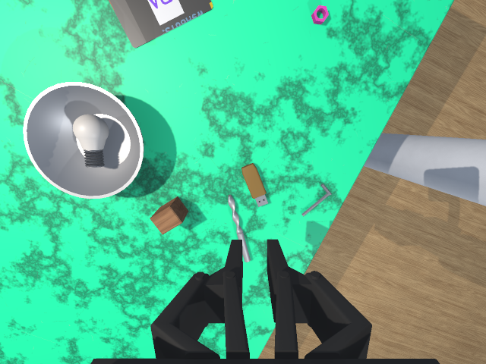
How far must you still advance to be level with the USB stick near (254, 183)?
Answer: 10.7 cm
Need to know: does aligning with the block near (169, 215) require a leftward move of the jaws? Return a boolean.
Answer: true
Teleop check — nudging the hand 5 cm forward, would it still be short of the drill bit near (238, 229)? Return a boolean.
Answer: true
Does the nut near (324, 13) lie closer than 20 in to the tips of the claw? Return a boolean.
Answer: true
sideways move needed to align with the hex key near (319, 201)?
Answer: right 7.8 cm
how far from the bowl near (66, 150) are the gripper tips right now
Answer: 21.9 cm
